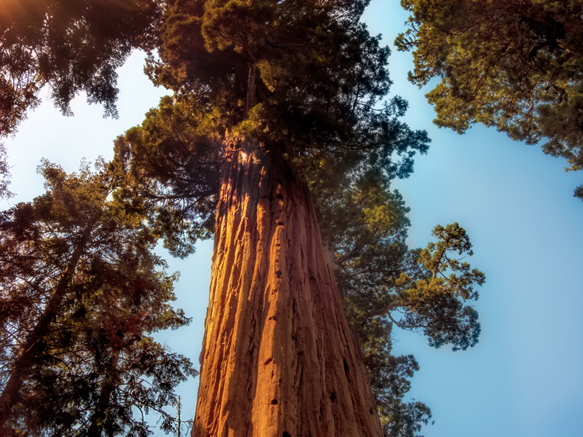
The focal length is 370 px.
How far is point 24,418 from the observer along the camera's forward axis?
621 centimetres

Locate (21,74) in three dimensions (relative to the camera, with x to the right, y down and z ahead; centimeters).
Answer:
(-584, -311, 745)

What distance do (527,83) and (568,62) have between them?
5.83ft

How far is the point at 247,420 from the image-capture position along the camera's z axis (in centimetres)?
310

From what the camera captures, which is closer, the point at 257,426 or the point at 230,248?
the point at 257,426

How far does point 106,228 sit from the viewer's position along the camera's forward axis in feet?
28.1

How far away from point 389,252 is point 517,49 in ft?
21.1

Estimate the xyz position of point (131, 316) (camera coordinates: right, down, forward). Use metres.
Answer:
(-3.40, 2.07, 7.62)

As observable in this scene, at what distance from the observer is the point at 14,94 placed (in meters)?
7.28

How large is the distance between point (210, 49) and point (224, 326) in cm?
573

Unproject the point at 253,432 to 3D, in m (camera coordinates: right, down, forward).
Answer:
(-0.31, 1.69, 2.96)

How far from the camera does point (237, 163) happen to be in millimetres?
6758

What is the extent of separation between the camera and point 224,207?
19.7ft

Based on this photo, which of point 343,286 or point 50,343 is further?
point 343,286

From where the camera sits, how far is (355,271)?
12904 millimetres

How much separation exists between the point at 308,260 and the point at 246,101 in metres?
4.91

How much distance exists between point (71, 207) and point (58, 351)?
3325 mm

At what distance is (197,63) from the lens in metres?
8.81

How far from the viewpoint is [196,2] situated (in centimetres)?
831

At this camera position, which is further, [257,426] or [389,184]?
[389,184]

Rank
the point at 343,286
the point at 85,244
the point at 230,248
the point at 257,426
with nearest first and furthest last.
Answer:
the point at 257,426, the point at 230,248, the point at 85,244, the point at 343,286

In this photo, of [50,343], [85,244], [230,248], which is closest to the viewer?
[230,248]

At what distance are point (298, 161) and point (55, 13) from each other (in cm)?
633
